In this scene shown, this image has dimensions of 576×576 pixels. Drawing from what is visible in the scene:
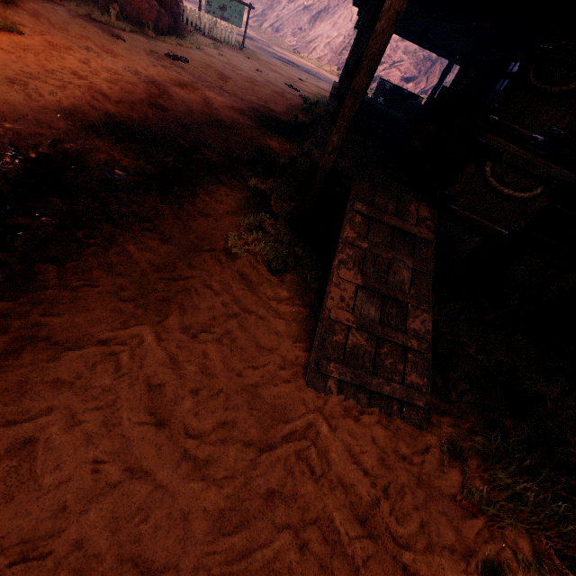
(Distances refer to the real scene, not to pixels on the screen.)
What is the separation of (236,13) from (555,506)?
25.5m

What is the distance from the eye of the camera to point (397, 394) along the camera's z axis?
238cm

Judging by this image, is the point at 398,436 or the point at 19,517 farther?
the point at 398,436

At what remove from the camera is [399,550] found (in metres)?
1.68

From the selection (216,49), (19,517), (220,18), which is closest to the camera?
(19,517)

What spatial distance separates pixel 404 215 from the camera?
3.28 meters

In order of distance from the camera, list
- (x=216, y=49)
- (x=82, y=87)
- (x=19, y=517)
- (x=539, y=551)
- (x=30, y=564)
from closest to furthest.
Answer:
(x=30, y=564)
(x=19, y=517)
(x=539, y=551)
(x=82, y=87)
(x=216, y=49)

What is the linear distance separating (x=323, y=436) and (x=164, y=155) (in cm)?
427

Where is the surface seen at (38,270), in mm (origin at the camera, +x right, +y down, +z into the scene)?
(-1897, -133, 2188)

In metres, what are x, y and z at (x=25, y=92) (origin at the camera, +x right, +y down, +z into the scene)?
(-3.84, -2.86, 4.21)

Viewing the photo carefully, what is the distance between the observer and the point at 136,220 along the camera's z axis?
3.00 m

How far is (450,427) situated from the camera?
7.93 ft

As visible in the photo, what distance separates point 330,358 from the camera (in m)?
2.38

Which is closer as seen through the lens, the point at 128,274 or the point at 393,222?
the point at 128,274

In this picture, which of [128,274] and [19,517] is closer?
[19,517]

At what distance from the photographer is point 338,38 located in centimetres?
3981

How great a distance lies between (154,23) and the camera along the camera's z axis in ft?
37.4

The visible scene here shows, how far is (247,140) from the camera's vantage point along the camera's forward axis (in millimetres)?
6078

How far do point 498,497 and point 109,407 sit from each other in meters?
2.70

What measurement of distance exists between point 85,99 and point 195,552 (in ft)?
20.6

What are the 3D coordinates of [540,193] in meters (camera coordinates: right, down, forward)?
(2.71, -1.02, 3.10)

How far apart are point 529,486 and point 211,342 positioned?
2.56m

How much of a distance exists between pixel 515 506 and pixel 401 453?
0.79 metres
